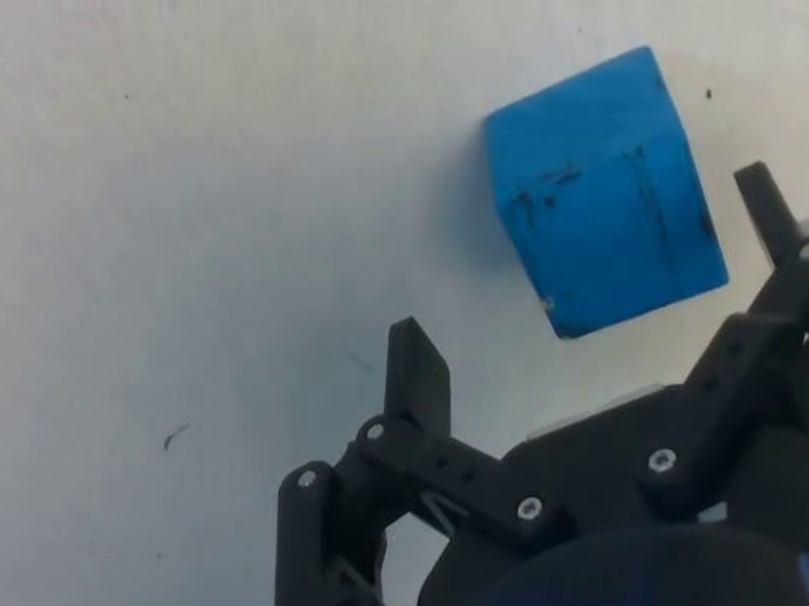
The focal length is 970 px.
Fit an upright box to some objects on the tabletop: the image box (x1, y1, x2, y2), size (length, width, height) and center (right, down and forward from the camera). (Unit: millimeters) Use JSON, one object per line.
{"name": "blue cube", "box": [484, 48, 727, 337], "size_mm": [49, 48, 53], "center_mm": [54, -31, 270]}

